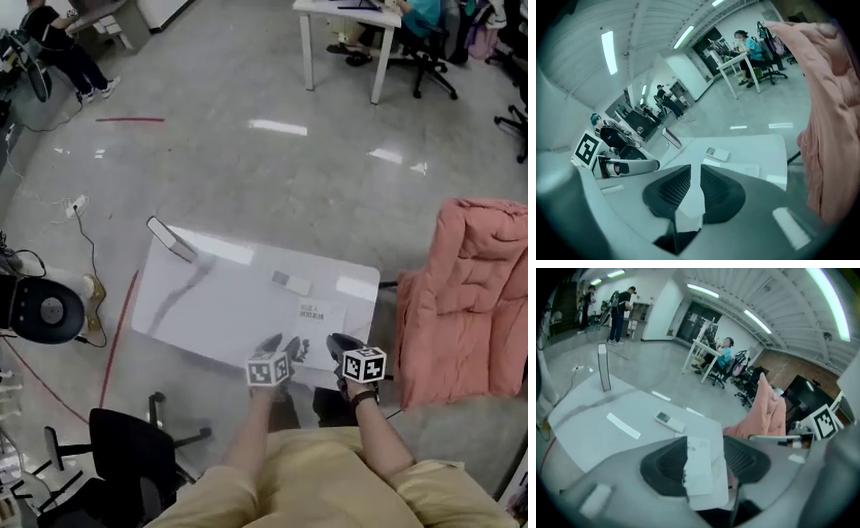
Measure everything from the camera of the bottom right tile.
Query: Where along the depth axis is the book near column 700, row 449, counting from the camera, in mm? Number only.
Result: 360
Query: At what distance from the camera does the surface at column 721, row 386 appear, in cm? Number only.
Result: 229
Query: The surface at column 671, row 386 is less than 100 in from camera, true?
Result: yep
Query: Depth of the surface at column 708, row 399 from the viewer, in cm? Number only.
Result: 157
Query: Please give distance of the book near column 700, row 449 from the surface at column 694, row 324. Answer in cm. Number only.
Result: 506
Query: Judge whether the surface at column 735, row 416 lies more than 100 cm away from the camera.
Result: yep
